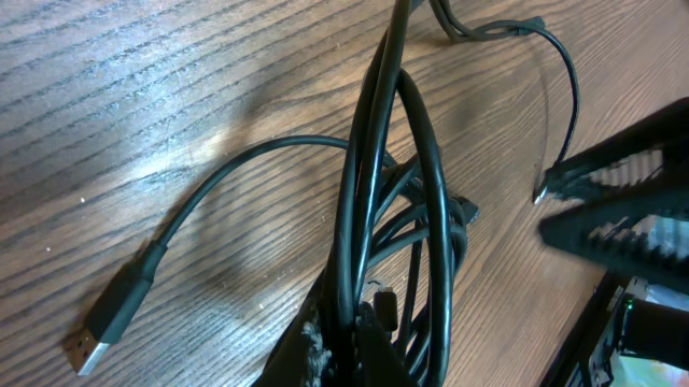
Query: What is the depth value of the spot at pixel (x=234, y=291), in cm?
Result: Looks like 16.2 cm.
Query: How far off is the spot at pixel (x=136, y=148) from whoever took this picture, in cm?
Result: 13.4 cm, roughly.
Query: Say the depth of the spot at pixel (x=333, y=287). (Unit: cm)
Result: Roughly 8.2 cm.
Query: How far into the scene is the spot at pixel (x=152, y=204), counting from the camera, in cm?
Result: The spot at pixel (x=152, y=204) sits about 13.9 cm away.
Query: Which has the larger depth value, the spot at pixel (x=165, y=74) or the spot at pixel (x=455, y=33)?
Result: The more distant is the spot at pixel (x=455, y=33).
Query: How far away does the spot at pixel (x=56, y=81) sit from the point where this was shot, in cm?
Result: 11.8 cm.
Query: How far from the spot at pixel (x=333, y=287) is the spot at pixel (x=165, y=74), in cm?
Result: 11.2 cm
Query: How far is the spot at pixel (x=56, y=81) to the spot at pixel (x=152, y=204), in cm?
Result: approx 5.2 cm
